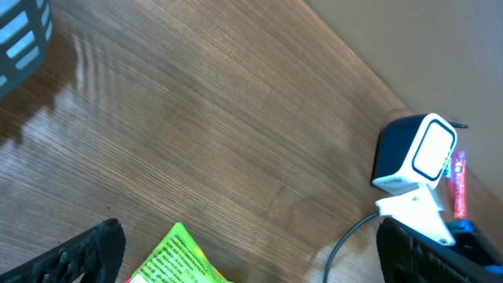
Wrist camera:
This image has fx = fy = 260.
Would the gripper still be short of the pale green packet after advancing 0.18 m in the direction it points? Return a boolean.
false
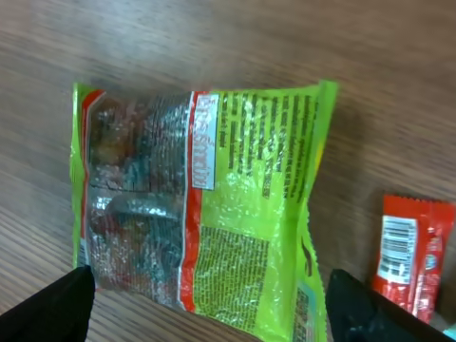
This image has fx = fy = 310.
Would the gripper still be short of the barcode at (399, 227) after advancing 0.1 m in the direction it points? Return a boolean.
false
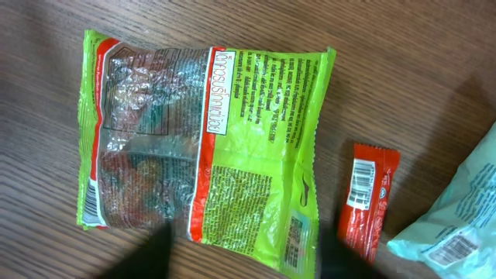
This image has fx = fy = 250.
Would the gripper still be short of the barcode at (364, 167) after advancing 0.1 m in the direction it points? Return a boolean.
false
